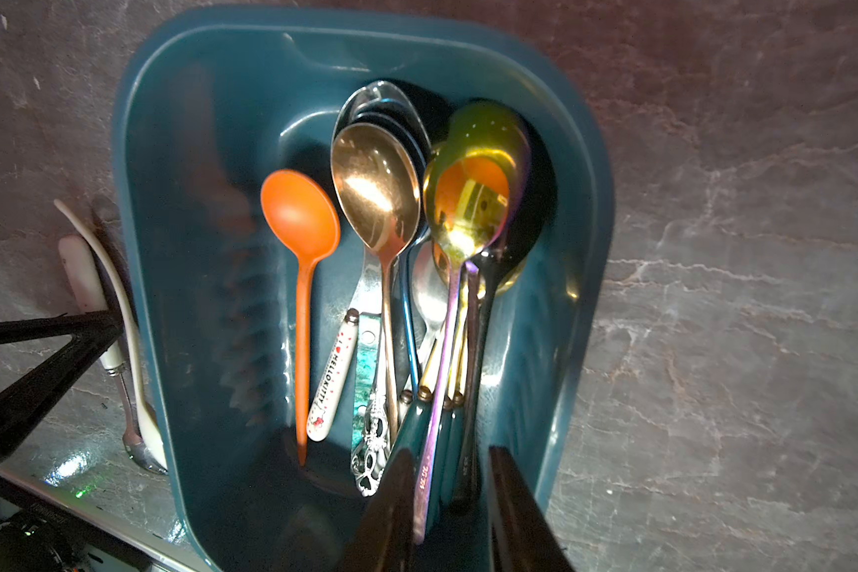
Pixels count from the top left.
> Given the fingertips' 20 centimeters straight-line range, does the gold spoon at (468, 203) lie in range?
yes
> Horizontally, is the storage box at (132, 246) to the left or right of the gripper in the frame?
left
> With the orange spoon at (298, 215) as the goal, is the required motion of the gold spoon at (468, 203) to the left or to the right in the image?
left
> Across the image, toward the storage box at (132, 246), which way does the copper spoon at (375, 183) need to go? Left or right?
left
